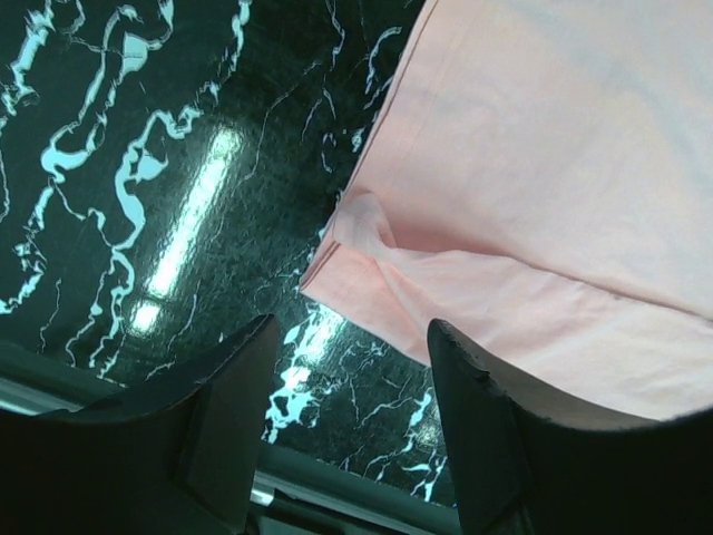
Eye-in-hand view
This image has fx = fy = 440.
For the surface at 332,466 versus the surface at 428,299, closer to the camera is the surface at 428,299.
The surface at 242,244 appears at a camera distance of 10.9 in.
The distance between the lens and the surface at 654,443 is 1.6 in.
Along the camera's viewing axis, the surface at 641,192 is 11.9 in out.
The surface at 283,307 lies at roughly 11.5 in from the camera.
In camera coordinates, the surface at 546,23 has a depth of 10.4 in.
